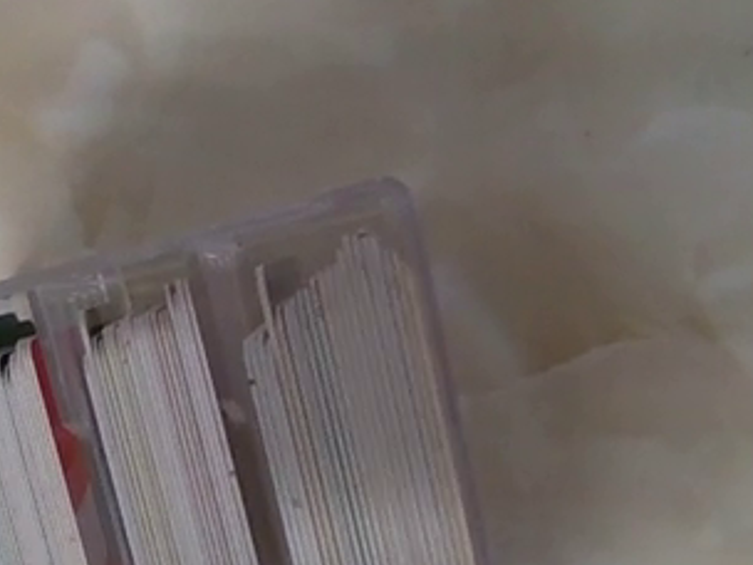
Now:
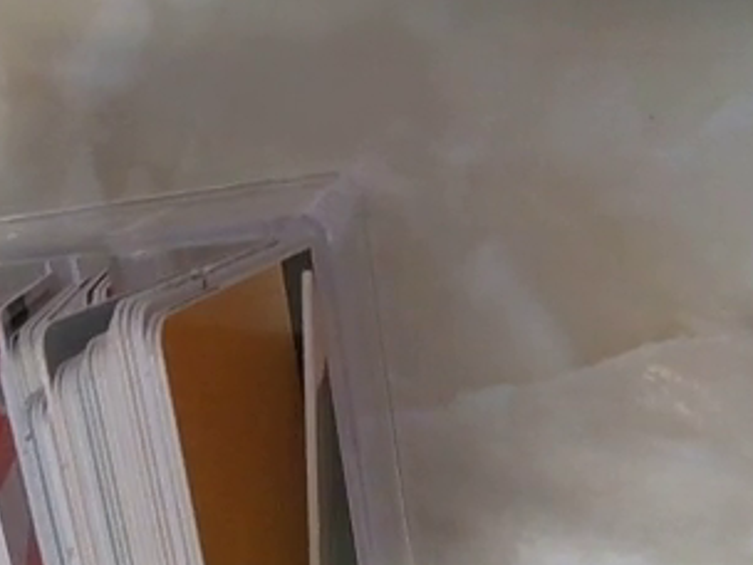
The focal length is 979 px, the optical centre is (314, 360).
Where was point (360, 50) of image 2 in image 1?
[318, 86]
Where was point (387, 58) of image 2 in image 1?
[343, 91]
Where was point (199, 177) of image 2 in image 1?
[172, 210]
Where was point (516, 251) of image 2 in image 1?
[469, 266]
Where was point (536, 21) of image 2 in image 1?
[477, 51]
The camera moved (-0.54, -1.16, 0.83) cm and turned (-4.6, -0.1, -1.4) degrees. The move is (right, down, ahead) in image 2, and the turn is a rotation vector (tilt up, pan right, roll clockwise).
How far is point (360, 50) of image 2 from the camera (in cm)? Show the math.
Match in image 1: (318, 86)
Lens distortion: small
Without the rotation = (318, 86) rotated by (4.6, 0.1, 1.4) degrees = (328, -1)
Disparity in y = -1 - 50 = -51 px
Pixels from centre = -1 - 360 = -361 px
Depth = (focal length * move down - pixels from centre * move ahead) / disparity = (979 * (-1.16) - (-361) * 0.83) / (-51) = (-1135.64 - (-299.63)) / (-51) = -836.01 / (-51) = 16.4 cm
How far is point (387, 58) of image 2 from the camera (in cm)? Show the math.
Match in image 1: (343, 91)
Lens distortion: small
Without the rotation = (343, 91) rotated by (4.6, 0.1, 1.4) degrees = (353, 5)
Disparity in y = 5 - 58 = -53 px
Pixels from centre = 5 - 360 = -355 px
Depth = (focal length * move down - pixels from centre * move ahead) / disparity = (979 * (-1.16) - (-355) * 0.83) / (-53) = (-1135.64 - (-294.65)) / (-53) = -840.99 / (-53) = 15.9 cm
